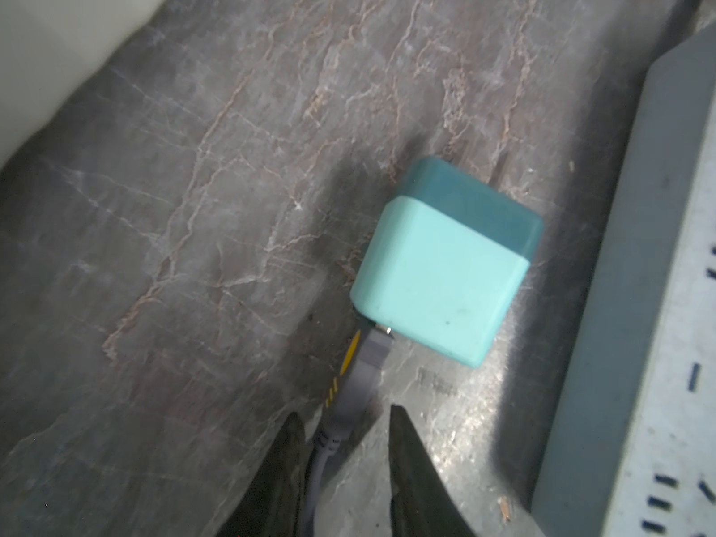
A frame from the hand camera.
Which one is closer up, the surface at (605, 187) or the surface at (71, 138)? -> The surface at (71, 138)
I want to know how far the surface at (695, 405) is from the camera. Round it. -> Around 9cm
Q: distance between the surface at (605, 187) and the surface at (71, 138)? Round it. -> Around 19cm
